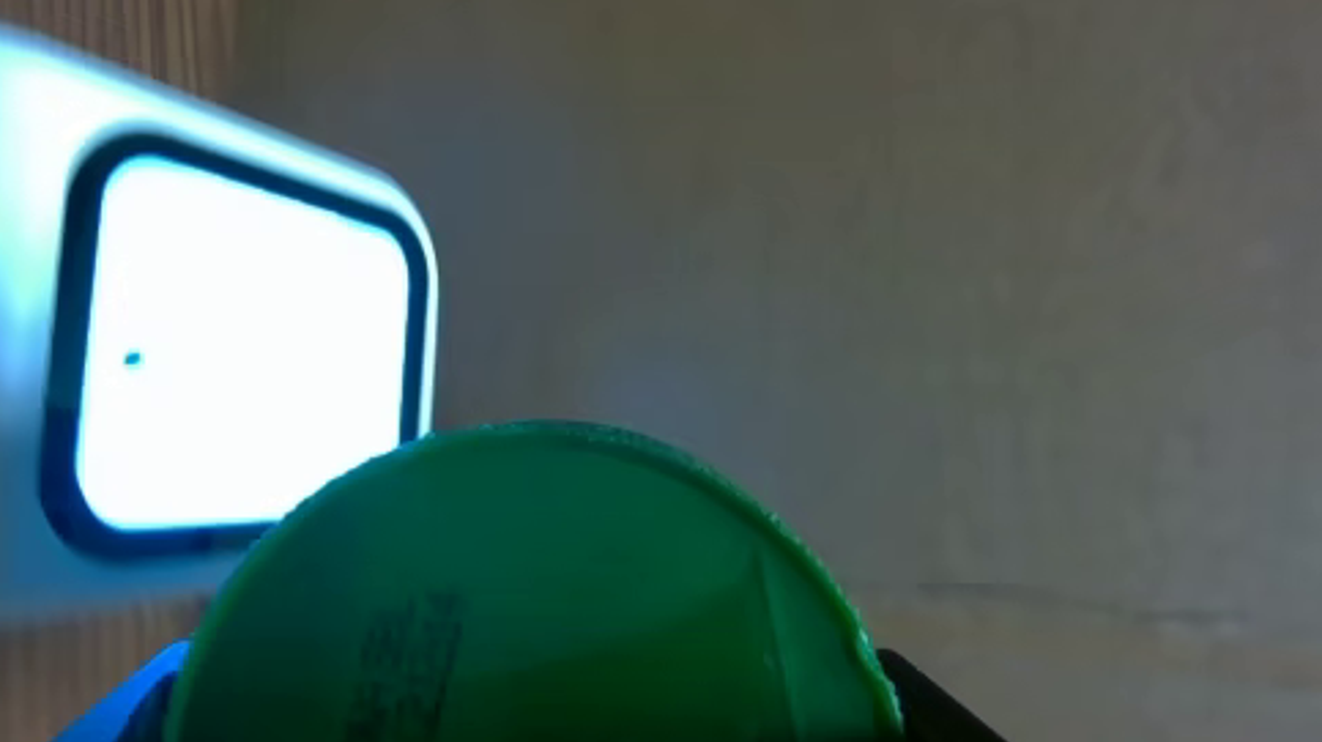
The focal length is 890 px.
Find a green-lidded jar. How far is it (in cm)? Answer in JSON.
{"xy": [532, 666], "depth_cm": 7.7}
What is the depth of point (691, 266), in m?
0.25
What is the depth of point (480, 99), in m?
0.27
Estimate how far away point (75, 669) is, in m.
0.22
